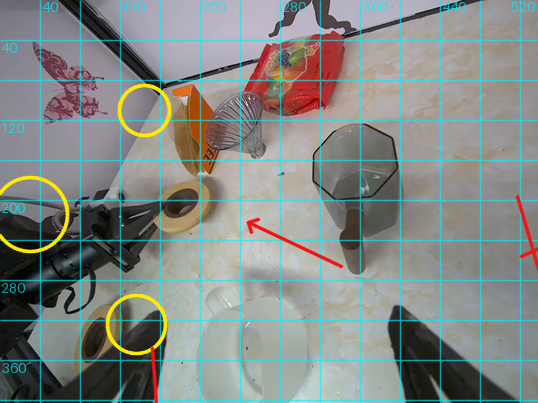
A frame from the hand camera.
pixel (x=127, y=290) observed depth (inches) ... 17.5
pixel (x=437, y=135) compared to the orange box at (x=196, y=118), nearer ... pixel (x=437, y=135)
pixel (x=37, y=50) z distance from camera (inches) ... 21.5
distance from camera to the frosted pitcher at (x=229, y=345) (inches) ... 11.6
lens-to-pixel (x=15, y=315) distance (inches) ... 11.7
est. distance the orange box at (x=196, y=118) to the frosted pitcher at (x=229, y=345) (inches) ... 13.6
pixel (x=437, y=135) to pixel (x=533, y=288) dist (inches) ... 6.9
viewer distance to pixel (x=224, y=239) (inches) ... 15.0
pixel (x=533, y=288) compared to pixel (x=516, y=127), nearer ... pixel (x=533, y=288)
